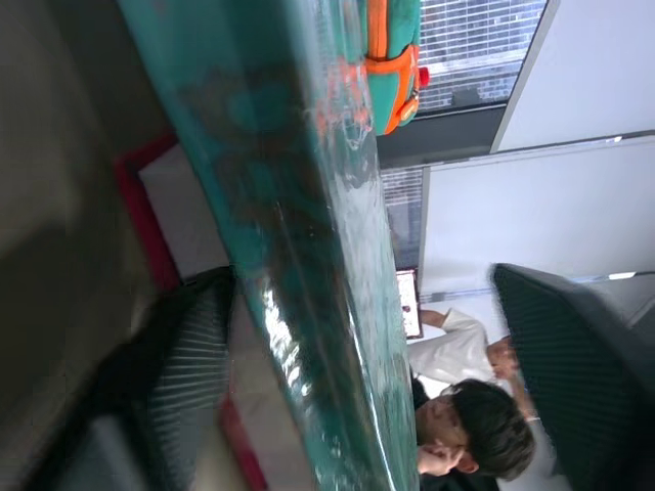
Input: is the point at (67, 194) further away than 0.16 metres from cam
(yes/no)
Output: No.
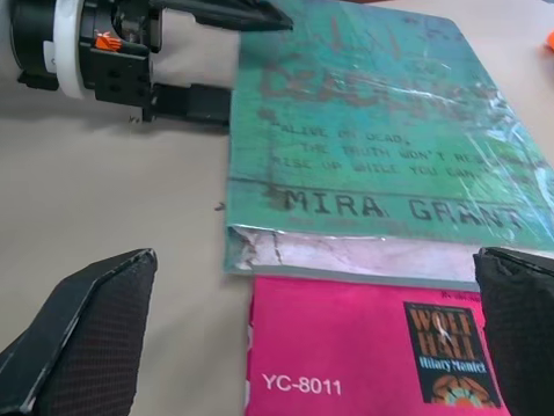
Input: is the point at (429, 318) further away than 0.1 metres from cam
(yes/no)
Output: Yes.
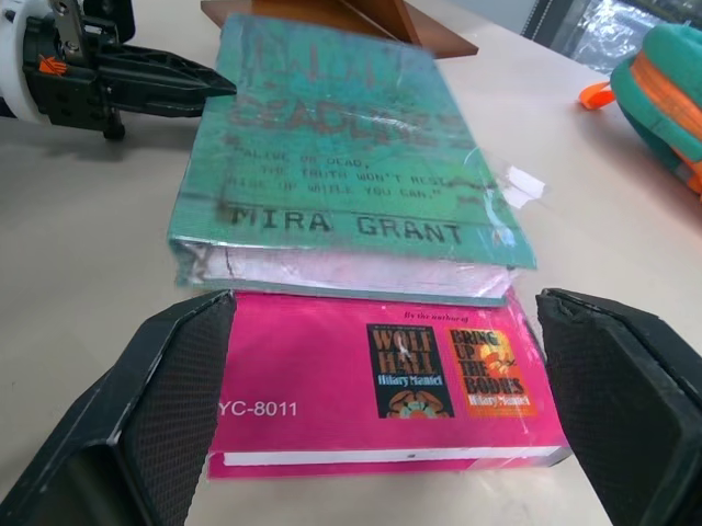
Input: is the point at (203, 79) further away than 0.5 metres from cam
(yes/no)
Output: No.
